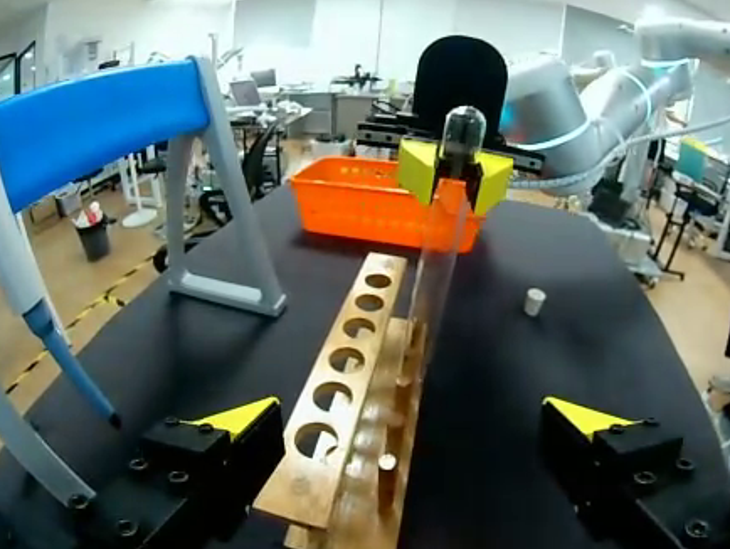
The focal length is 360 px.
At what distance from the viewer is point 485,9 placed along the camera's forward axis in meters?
3.753

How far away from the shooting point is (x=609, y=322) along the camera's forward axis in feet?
1.211

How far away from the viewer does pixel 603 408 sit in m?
0.262

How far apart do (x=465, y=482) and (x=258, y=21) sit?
6489 mm

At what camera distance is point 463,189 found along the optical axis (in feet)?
0.536

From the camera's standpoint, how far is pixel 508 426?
0.853ft

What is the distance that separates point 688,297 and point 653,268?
0.369m

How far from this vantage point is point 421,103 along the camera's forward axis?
0.239 meters

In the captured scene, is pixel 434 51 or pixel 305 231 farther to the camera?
pixel 305 231

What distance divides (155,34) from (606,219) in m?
5.832

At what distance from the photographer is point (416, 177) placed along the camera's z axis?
0.579ft

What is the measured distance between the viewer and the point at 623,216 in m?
1.821

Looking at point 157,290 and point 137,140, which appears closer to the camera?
point 137,140

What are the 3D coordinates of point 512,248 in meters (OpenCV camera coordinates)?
(0.231, -0.041, 0.529)

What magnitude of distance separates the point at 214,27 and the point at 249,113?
4.630 metres

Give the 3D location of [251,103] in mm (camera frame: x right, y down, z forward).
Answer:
(-782, -1120, 2101)

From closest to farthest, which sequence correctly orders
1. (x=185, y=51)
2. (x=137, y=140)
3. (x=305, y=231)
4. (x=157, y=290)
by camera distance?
(x=137, y=140) < (x=157, y=290) < (x=305, y=231) < (x=185, y=51)

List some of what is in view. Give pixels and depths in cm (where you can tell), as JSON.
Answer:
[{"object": "orange bin", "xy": [377, 209], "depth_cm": 49.6}, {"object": "test tube", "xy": [446, 239]}]
